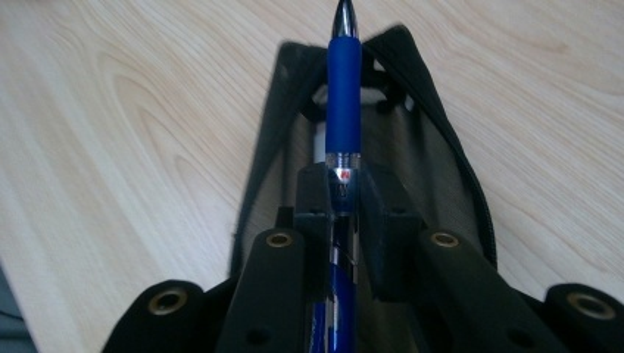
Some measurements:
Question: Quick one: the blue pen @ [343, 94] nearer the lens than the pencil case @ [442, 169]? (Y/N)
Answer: Y

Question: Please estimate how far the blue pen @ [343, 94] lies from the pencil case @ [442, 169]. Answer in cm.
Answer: 9.7 cm

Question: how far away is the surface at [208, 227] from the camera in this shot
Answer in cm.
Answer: 19.0 cm

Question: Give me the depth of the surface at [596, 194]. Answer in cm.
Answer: 16.7 cm

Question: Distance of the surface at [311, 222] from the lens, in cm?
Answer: 7.7 cm

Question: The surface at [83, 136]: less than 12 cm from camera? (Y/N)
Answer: N

